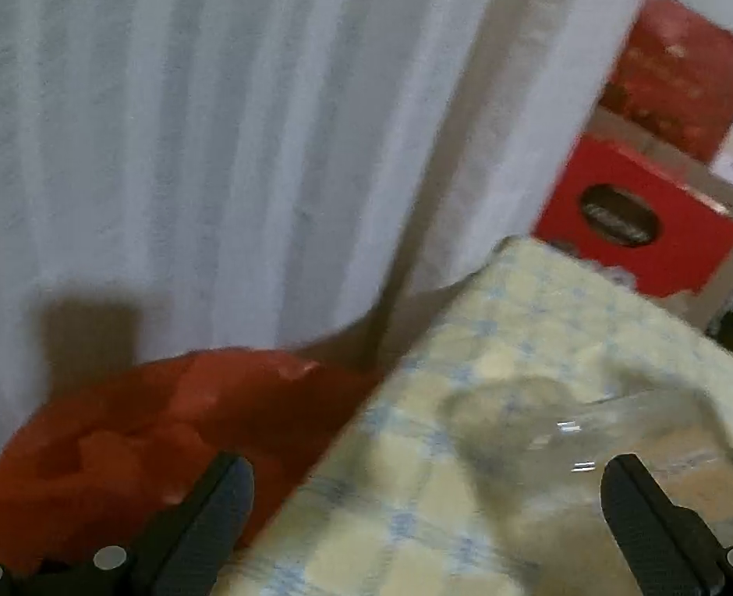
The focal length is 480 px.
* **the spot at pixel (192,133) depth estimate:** 24 cm.
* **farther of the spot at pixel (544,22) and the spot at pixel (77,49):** The spot at pixel (544,22).
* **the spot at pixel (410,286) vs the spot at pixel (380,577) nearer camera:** The spot at pixel (380,577).
